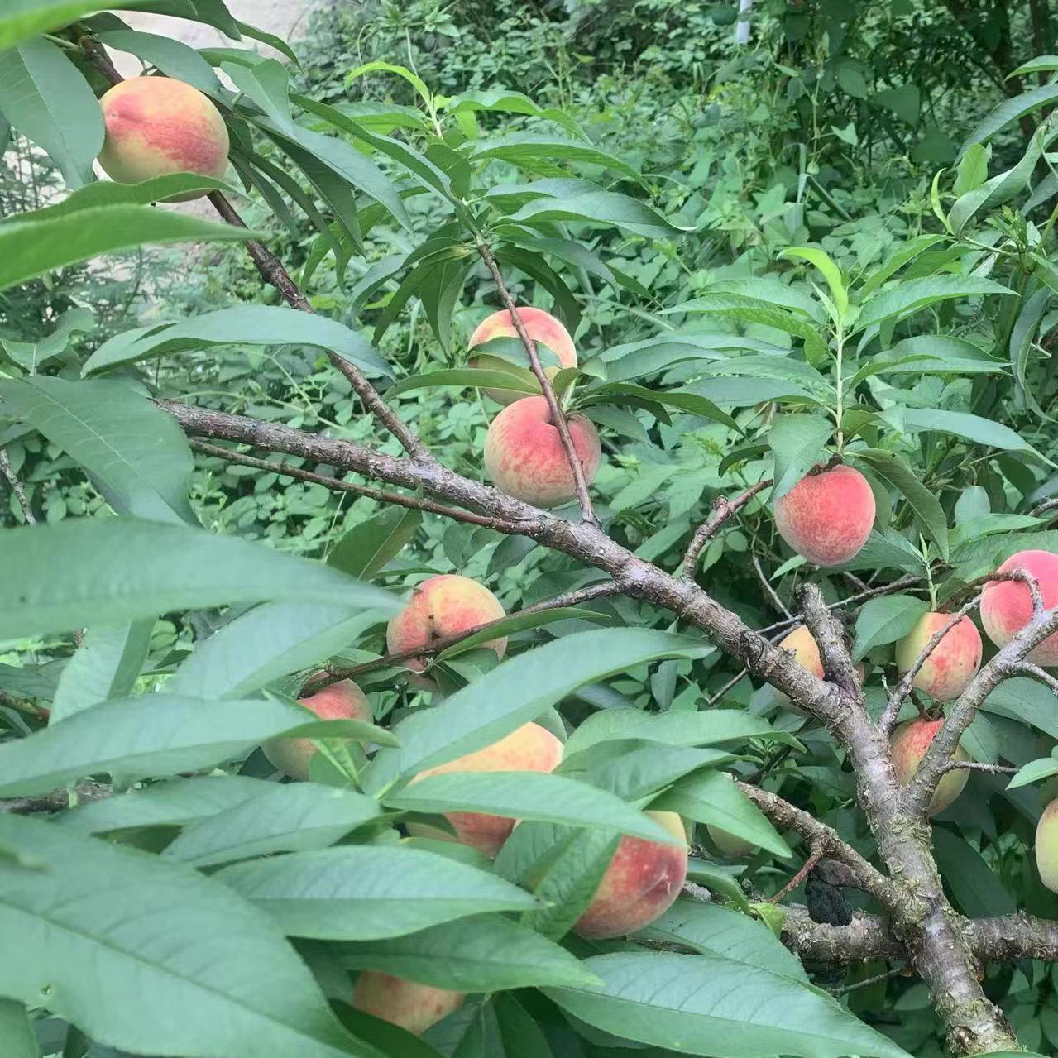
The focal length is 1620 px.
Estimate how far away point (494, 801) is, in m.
0.533
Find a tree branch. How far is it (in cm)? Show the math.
Location: (543, 384)
Edge pixels: (481, 240), (596, 524)
Size in pixels = sqrt((596 - 481)^2 + (524 - 240)^2) = 306 px
Real size: about 17.2 cm
Distance from the camera = focal length * real size / size in pixels = 1620 * 17.2 / 306 = 91.1 cm
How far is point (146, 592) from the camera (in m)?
0.464
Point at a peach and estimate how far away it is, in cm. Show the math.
Location: (493, 758)
Edge pixels: (444, 839), (544, 727)
Size in pixels = sqrt((544 - 444)^2 + (839 - 727)^2) = 150 px
Real size: about 5.8 cm
Distance from the camera = focal length * real size / size in pixels = 1620 * 5.8 / 150 = 62.6 cm
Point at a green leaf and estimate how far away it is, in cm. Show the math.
Location: (519, 694)
Edge pixels: (365, 773), (698, 641)
Size in pixels = sqrt((698 - 365)^2 + (773 - 641)^2) = 358 px
Real size: about 12.8 cm
Distance from the camera = focal length * real size / size in pixels = 1620 * 12.8 / 358 = 57.9 cm
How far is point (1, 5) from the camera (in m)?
0.449
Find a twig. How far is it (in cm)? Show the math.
Location: (357, 489)
Edge pixels: (189, 441), (519, 530)
Size in pixels = sqrt((519 - 189)^2 + (530 - 441)^2) = 342 px
Real size: about 17.5 cm
Distance from the camera = focal length * real size / size in pixels = 1620 * 17.5 / 342 = 82.9 cm
